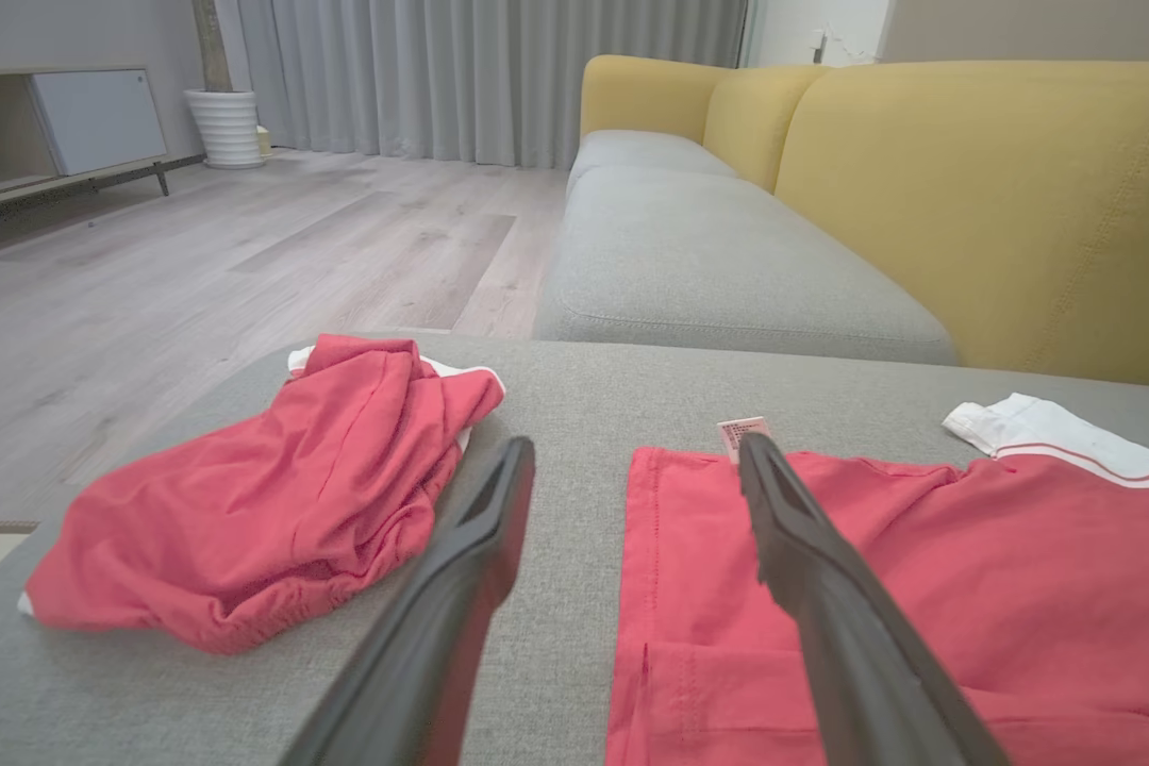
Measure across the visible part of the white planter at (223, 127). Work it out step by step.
Physical size ≈ 30.7 cm
Edge pixels: (199, 135), (257, 118)
Size in pixels = √((257 − 199)² + (135 − 118)²) = 60 px
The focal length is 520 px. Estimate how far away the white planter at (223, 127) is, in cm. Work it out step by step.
Distance = focal length × physical size / size in pixels = 520 × 30.7 / 60 = 266.1 cm
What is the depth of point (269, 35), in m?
3.049
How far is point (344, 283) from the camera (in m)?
1.504
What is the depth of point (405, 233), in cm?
197.8
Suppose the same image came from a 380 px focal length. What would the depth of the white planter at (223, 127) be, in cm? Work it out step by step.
Distance = focal length × physical size / size in pixels = 380 × 30.7 / 60 = 194.4 cm
